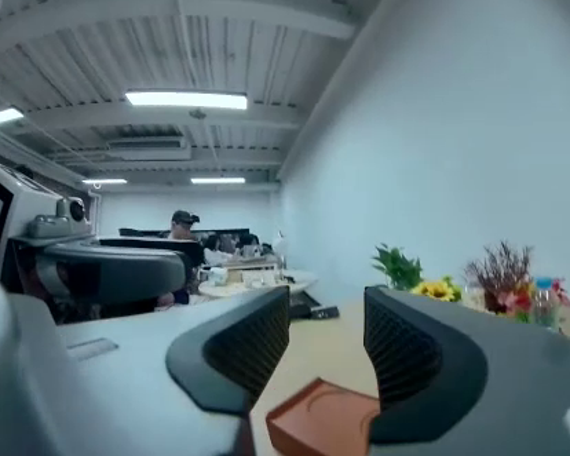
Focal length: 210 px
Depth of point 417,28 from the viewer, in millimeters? 728
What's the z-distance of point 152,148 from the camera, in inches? 127.0
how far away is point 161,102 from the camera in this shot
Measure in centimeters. 173.8
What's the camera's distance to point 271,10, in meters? 1.097
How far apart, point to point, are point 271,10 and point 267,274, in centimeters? 217.4
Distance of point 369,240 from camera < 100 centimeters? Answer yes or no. no
